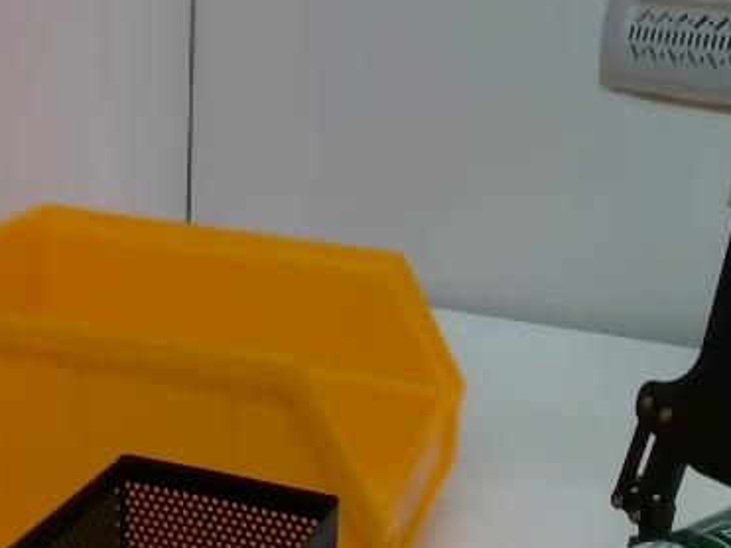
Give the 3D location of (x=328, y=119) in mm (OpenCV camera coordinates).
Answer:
(-26, -108, 836)

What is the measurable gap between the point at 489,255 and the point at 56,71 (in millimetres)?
311

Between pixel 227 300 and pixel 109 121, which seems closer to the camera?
pixel 227 300

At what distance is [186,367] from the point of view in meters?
0.439

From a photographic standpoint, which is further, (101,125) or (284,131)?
(284,131)

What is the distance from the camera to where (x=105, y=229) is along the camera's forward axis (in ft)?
1.889

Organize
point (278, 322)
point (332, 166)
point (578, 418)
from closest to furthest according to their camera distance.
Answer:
point (278, 322), point (578, 418), point (332, 166)

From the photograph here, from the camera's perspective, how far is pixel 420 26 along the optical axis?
799 millimetres

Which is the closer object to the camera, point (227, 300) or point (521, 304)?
point (227, 300)

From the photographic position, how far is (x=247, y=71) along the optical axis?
2.764ft

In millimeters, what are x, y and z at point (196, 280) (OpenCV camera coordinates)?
(-79, 3, 570)

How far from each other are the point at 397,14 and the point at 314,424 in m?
0.434

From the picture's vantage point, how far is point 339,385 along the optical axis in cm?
56.3

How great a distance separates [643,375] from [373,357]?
0.812 ft

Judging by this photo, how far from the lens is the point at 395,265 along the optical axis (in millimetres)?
546

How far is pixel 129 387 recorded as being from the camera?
0.451 metres

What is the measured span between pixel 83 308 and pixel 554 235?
0.350 m

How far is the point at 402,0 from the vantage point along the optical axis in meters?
0.798

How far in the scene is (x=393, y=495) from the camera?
0.445 meters

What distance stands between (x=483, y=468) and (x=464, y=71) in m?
0.301

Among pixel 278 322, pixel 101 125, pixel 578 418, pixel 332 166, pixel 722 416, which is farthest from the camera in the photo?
pixel 332 166

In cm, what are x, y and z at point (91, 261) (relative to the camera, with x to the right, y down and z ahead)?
(-12.9, -0.6, 58.1)

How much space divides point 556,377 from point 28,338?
0.366 metres
